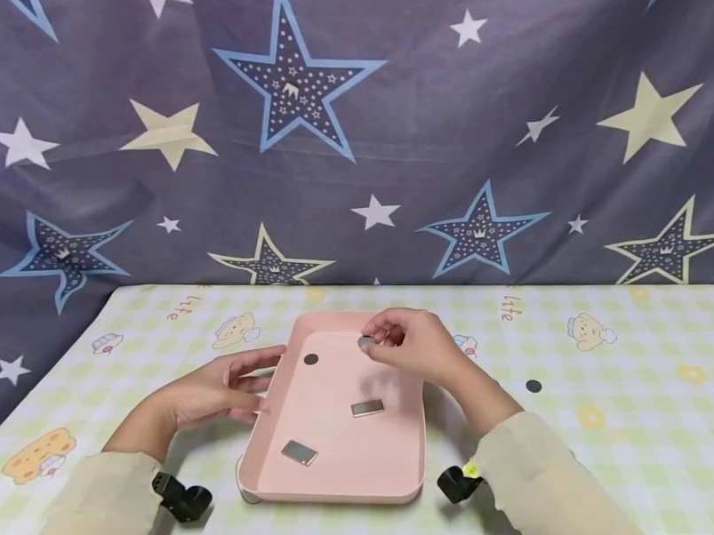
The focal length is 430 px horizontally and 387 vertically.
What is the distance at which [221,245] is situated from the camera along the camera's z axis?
27.68 inches

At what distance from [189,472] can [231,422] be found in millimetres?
67

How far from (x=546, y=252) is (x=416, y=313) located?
302mm

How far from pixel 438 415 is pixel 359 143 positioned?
363mm

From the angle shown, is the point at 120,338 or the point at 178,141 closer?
the point at 178,141

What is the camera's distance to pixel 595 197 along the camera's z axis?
556 millimetres

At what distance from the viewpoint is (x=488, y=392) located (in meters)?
0.391

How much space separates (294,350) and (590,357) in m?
0.398

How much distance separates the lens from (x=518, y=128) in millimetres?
475

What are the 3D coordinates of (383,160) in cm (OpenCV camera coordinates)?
(3.2, -14.1, 51.3)

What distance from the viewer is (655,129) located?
1.569ft

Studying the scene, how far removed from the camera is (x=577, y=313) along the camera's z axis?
61.9 cm

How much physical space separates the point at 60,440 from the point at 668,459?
683 mm

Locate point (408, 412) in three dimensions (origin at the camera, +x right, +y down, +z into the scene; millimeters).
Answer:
(62, 190, 505)

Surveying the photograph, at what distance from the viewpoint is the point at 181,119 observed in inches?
22.87

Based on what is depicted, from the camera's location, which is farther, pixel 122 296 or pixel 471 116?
pixel 122 296

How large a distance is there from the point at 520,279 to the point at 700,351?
269mm

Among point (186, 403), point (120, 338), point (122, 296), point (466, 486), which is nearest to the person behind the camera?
point (466, 486)

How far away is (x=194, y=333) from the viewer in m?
0.678

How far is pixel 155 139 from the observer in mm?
585

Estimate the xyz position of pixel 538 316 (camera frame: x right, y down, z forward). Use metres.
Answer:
(0.272, 0.082, 0.621)

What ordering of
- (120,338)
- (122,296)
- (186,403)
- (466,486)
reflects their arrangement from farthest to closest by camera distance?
(122,296), (120,338), (186,403), (466,486)

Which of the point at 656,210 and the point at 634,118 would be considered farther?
the point at 656,210
